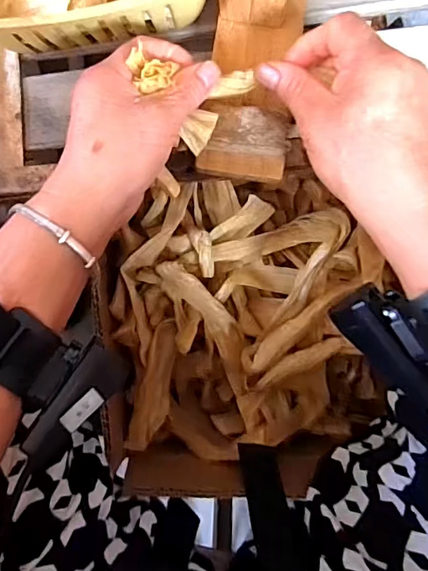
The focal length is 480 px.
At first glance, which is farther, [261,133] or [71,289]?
[261,133]

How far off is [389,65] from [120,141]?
0.468 ft

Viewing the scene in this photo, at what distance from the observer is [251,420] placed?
0.501 meters

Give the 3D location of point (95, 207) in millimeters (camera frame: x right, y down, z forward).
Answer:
(-64, -42, 248)

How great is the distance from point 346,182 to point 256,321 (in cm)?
25.7

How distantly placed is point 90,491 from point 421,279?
28.5 cm

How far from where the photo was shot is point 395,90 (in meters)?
0.237

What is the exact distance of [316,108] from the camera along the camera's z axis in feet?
0.850

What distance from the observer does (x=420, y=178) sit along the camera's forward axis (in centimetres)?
24.1

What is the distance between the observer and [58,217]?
0.243 m

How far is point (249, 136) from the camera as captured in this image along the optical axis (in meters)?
0.303

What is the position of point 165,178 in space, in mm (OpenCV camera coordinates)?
(-31, -68, 293)

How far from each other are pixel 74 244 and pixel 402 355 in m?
0.196

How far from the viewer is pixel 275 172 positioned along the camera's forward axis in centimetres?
31.5

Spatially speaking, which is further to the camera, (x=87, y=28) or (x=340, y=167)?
(x=87, y=28)

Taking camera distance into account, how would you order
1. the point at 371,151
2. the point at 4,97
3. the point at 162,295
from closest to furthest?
the point at 371,151
the point at 4,97
the point at 162,295

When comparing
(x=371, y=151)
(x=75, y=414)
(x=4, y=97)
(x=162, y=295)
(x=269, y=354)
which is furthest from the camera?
(x=162, y=295)

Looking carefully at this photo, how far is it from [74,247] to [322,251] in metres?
0.250

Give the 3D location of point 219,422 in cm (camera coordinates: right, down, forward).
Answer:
(0.2, 13.7, 53.8)

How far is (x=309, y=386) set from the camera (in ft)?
1.673

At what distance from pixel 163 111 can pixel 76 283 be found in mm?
109

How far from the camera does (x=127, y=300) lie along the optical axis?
0.483 metres
